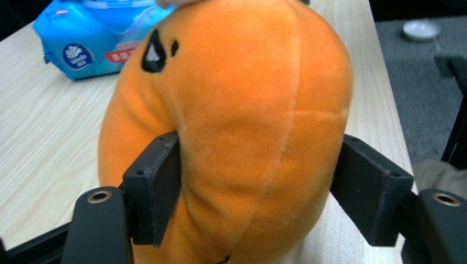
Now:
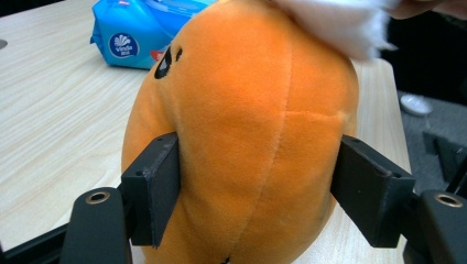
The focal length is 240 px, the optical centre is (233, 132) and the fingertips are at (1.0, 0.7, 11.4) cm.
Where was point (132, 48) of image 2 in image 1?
[86, 57]
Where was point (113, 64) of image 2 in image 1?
[76, 78]
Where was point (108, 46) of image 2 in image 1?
[63, 61]
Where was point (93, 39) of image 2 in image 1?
[46, 58]
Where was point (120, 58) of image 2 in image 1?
[79, 70]
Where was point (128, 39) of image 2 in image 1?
[78, 48]
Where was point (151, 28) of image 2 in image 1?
[96, 30]
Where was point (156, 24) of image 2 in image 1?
[100, 25]
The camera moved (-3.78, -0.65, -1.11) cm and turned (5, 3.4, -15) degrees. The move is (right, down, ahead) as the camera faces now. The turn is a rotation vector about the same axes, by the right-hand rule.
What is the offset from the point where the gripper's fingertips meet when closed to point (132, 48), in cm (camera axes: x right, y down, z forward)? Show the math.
In image 1: (86, 57)
Lens distortion: small
Corrected for the turn = (86, 57) rotated by (-5, -3.4, 15) degrees = (93, 40)
Parallax in x = 93 - 132 = -39 px
Pixels from centre = 93 - 233 = -140 px
Depth = (focal length * move right - pixels from centre * move ahead) / parallax = (240 * (-3.78) - (-140) * (-1.11)) / (-39) = (-907.2 - 155.4) / (-39) = -1062.6 / (-39) = 27.2 cm
Right of the camera = (x - centre x) * depth / focal length = (132 - 233) * 27.2 / 240 = -11.4 cm
Down from the camera = (y - centre y) * depth / focal length = (48 - 132) * 27.2 / 240 = -9.5 cm
From the fingertips = (right, down, depth) - fingertips = (-11.4, -9.5, 27.2) - (1.0, 0.7, 11.4) = (-12.4, -10.2, 15.8) cm
Between the fingers? no
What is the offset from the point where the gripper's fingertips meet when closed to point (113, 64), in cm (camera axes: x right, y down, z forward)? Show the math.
In image 1: (76, 78)
Lens distortion: small
Corrected for the turn = (76, 78) rotated by (-5, -3.4, 15) degrees = (76, 57)
Parallax in x = 76 - 113 = -37 px
Pixels from centre = 76 - 233 = -157 px
Depth = (focal length * move right - pixels from centre * move ahead) / parallax = (240 * (-3.78) - (-157) * (-1.11)) / (-37) = (-907.2 - 174.27) / (-37) = -1081.47 / (-37) = 29.2 cm
Right of the camera = (x - centre x) * depth / focal length = (113 - 233) * 29.2 / 240 = -14.6 cm
Down from the camera = (y - centre y) * depth / focal length = (64 - 132) * 29.2 / 240 = -8.3 cm
From the fingertips = (right, down, depth) - fingertips = (-14.6, -8.3, 29.2) - (1.0, 0.7, 11.4) = (-15.6, -9.0, 17.8) cm
Between the fingers? no
